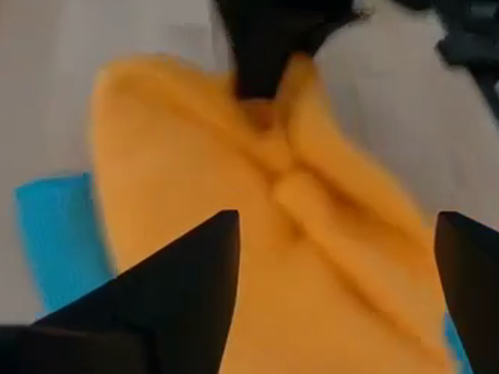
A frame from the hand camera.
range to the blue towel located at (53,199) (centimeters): 21.6
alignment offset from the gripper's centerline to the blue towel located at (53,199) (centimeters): left 12.2; down 3.8
